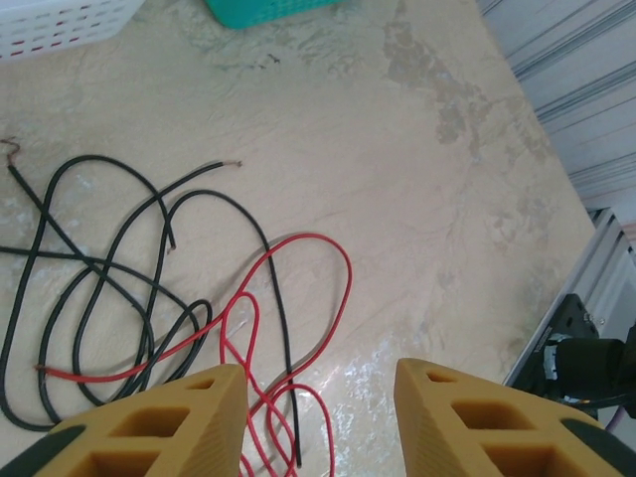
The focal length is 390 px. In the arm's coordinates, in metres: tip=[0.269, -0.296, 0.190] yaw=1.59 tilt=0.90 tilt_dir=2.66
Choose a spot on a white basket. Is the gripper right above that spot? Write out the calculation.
White basket: at (36, 27)
Where the gripper would land: (171, 363)
Offset right in the picture ≈ -0.094 m
Offset up in the picture ≈ 0.160 m
Picture right, in the arm's axes = (cos(yaw), sin(yaw)) = (cos(1.59), sin(1.59)) = (-0.019, 1.000)
Picture up, in the arm's axes = (-sin(yaw), cos(yaw)) = (-1.000, -0.019)
Move = offset right * picture right + offset up * picture up = -0.094 * (-0.019, 1.000) + 0.160 * (-1.000, -0.019) = (-0.158, -0.097) m
Goal = tip + move = (0.269, -0.296) + (-0.158, -0.097) = (0.111, -0.393) m
Distance to move = sqrt((-0.158)^2 + (-0.097)^2) = 0.185 m
Lined up (within 0.02 m)? 0.185 >= 0.02, so no
